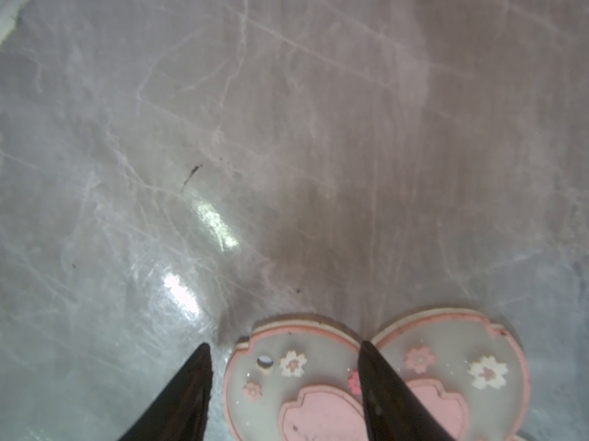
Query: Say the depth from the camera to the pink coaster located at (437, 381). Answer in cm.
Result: Around 10.3cm.
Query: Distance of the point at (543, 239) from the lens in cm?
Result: Around 9.3cm.
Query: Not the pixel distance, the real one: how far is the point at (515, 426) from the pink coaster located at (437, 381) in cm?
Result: Around 3.7cm.
